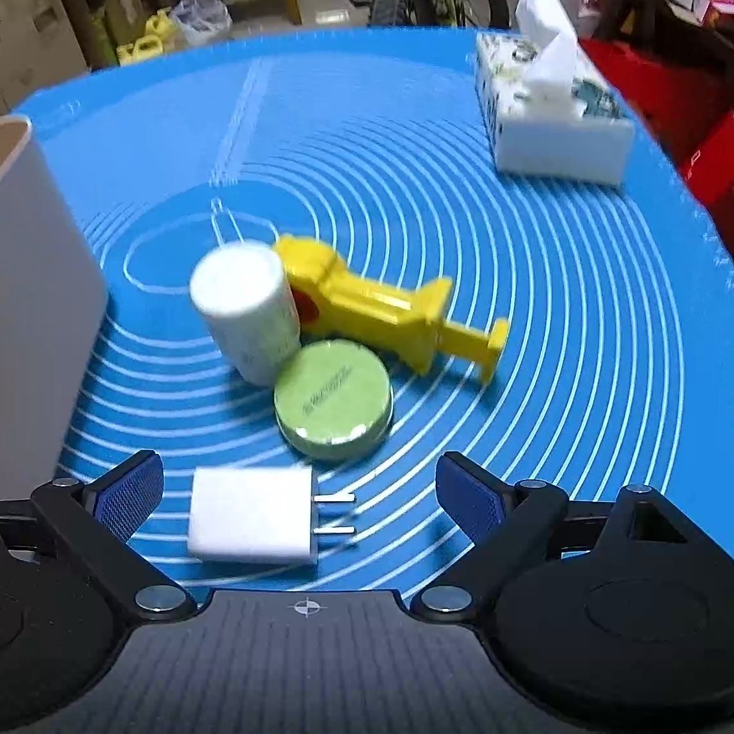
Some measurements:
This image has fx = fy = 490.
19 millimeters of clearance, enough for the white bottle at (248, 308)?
nope
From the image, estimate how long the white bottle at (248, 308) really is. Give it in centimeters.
5.6
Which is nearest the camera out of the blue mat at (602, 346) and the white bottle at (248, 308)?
white bottle
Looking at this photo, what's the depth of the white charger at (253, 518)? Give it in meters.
0.164
